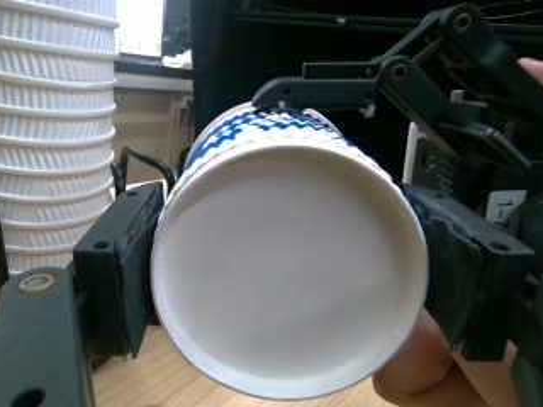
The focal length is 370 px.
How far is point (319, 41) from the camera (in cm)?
112.6
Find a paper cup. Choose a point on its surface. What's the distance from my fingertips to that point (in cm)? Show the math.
Where the fingertips would meet: pixel (273, 228), depth ≈ 11.4 cm
Paper cup: pixel (289, 258), depth ≈ 8.2 cm
Forward = object depth - fingertip depth = 8.2 - 11.4 = -3.2 cm
Right of the fingertips ≈ 0.1 cm
Down from the fingertips ≈ 0.5 cm
Total distance = √(forward² + right² + down²) = √((-3.2)² + 0.1² + 0.5²) = 3.2 cm
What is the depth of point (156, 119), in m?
1.823
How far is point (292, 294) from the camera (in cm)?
8.4
